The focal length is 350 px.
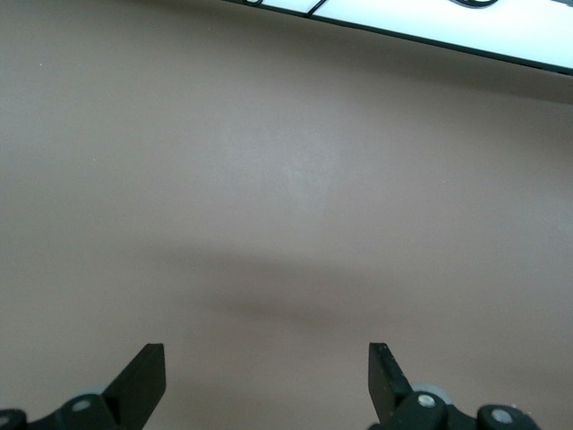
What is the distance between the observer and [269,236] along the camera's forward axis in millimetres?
568

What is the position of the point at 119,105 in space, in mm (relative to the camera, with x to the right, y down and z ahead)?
(-274, -183, 556)

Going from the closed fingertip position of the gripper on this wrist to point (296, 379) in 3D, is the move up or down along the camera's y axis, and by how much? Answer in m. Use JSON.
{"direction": "down", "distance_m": 0.206}

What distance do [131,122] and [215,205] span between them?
0.625 ft

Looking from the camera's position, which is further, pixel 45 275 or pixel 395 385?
pixel 45 275

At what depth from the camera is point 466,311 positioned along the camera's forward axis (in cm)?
57.9

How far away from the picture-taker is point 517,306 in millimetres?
580

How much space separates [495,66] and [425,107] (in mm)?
137

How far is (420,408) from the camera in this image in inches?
3.96

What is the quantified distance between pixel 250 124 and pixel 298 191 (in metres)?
0.132

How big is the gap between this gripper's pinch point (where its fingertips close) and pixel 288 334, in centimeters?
43.1

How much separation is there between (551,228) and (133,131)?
27.86 inches

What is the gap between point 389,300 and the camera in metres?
0.576

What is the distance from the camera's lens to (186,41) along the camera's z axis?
1.816ft

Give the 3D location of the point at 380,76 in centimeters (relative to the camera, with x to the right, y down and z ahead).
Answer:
(15.0, -23.2, 56.3)

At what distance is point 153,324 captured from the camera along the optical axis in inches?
22.47

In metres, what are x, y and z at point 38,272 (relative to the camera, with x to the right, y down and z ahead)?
(-0.412, 0.088, 0.563)

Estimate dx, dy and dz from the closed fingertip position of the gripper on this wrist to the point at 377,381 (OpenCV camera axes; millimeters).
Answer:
(44, 1, -30)

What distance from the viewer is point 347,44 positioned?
560 millimetres

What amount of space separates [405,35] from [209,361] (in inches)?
24.79

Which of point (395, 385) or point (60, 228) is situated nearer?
point (395, 385)

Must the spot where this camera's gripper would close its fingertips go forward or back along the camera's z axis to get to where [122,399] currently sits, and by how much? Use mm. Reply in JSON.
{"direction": "back", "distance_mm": 49}

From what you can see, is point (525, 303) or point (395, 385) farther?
point (525, 303)

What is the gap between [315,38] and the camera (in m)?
0.559

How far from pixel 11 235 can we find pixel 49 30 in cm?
33.4
